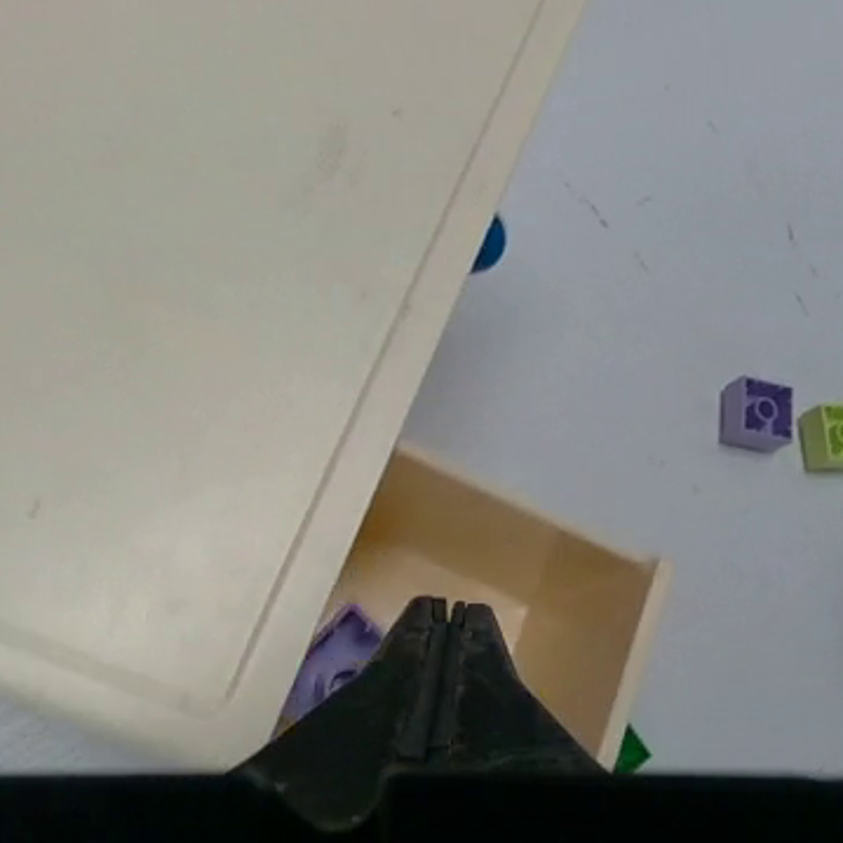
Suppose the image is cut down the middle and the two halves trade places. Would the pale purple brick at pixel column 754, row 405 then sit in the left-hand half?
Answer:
yes
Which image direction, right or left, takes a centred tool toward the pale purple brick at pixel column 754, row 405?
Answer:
right
